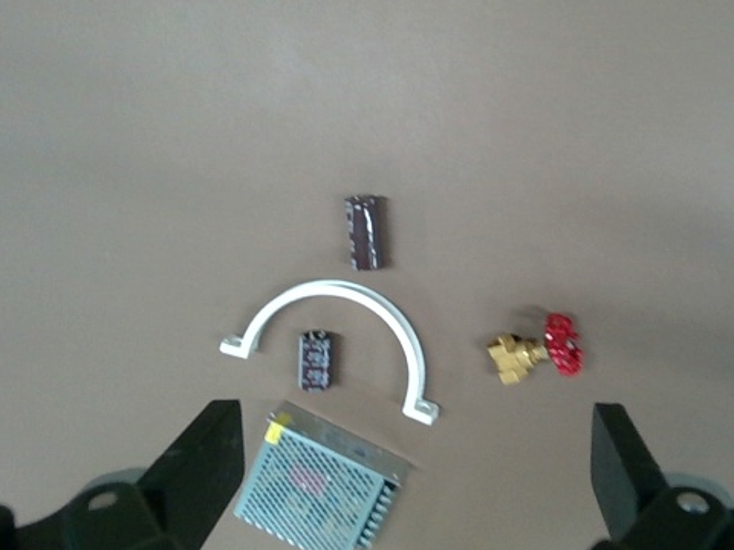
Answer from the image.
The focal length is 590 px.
From the wrist cam's viewpoint, getting the tool on the capacitor located at <366, 229> means going up.
The TCP must translate sideways to align with the capacitor located at <366, 229>, by 6 cm left.
